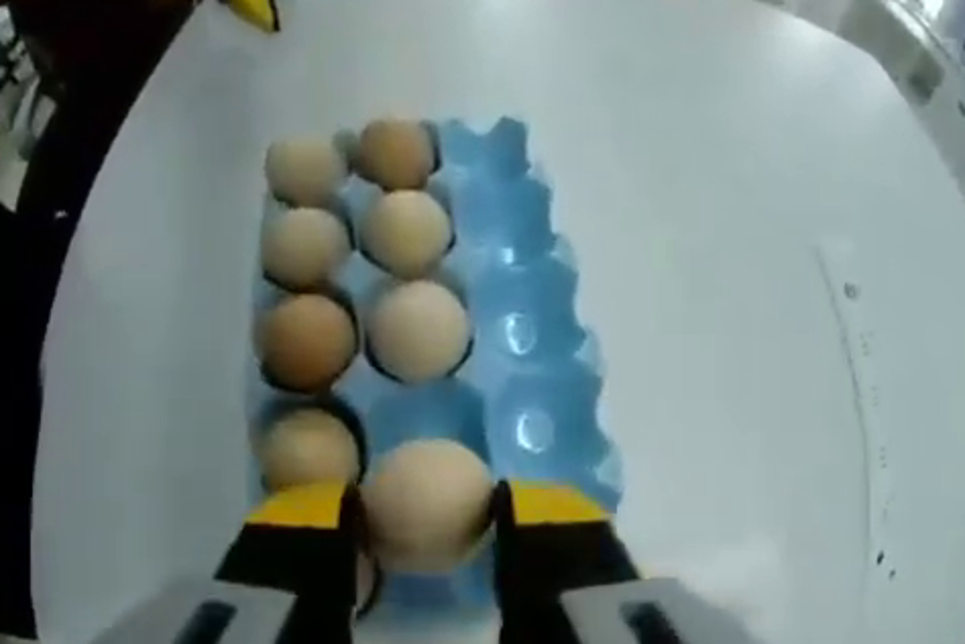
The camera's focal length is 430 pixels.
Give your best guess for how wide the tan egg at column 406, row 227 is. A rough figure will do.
About 0.04 m.
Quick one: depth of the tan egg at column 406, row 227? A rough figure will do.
About 0.17 m.
